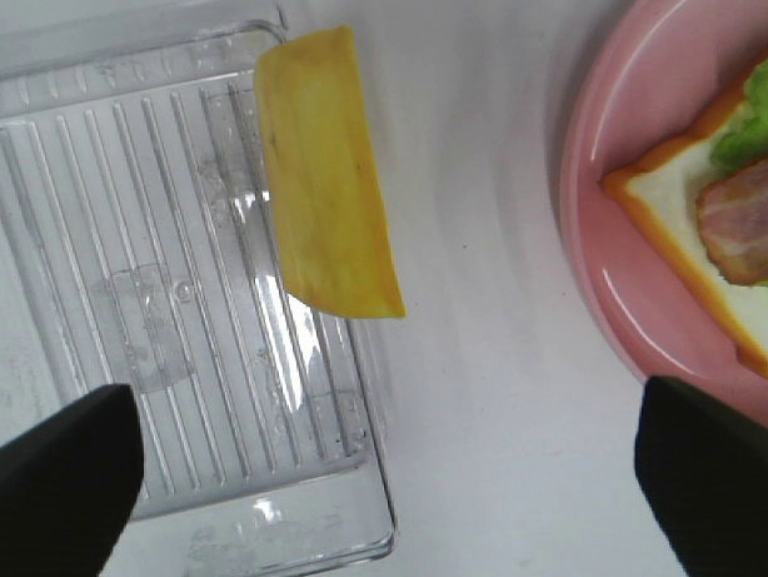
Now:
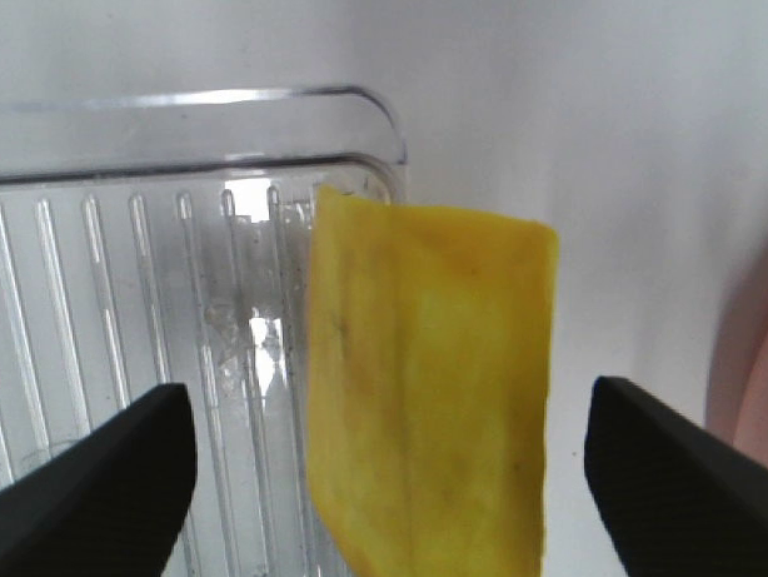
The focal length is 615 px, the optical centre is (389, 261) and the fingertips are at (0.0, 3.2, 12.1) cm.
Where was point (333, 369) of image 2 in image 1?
[273, 171]
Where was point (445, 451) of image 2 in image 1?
[327, 177]
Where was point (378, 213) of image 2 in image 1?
[272, 51]
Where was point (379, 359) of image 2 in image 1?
[290, 144]
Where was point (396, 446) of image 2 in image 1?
[307, 193]
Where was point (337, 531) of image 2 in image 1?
[295, 282]
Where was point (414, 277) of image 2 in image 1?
[293, 77]
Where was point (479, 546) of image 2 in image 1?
[353, 226]
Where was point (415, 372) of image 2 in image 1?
[306, 138]
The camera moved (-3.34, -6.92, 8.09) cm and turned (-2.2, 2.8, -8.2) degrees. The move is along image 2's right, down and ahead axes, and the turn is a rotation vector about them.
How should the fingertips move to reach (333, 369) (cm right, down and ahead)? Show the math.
Same point in image 1: (273, 171)
Lens distortion: small
Corrected for the turn = (273, 171) rotated by (2.2, -2.8, 8.2) degrees = (257, 128)
Disparity in y = 128 − 369 = -241 px
Pixels from centre = 128 − 261 = -133 px
Depth = (focal length × move down − pixels from centre × move ahead) / disparity = (615 × (-6.92) − (-133) × 8.09) / (-241) = (-4255.8 − (-1075.97)) / (-241) = -3179.83 / (-241) = 13.2 cm
Right of the camera = (x − centre x) × depth / focal length = (333 − 389) × 13.2 / 615 = -1.2 cm
Down from the camera = (y − centre y) × depth / focal length = (369 − 261) × 13.2 / 615 = 2.3 cm
Offset = (right, down, depth) − fingertips = (-1.2, 2.3, 13.2) − (0.0, 3.2, 12.1) = (-1.2, -0.9, 1.1) cm
Would closing now pinch that exact spot? maybe
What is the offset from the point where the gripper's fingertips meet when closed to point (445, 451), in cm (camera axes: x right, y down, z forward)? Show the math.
Same point in image 1: (327, 177)
Lens distortion: small
Corrected for the turn = (327, 177) rotated by (2.2, -2.8, 8.2) degrees = (311, 142)
Disparity in y = 142 − 451 = -309 px
Pixels from centre = 142 − 261 = -119 px
Depth = (focal length × move down − pixels from centre × move ahead) / disparity = (615 × (-6.92) − (-119) × 8.09) / (-309) = (-4255.8 − (-962.71)) / (-309) = -3293.09 / (-309) = 10.7 cm
Right of the camera = (x − centre x) × depth / focal length = (445 − 389) × 10.7 / 615 = 1.0 cm
Down from the camera = (y − centre y) × depth / focal length = (451 − 261) × 10.7 / 615 = 3.3 cm
Offset = (right, down, depth) − fingertips = (1.0, 3.3, 10.7) − (0.0, 3.2, 12.1) = (1.0, 0.1, -1.4) cm
Would closing now pinch that exact spot? yes
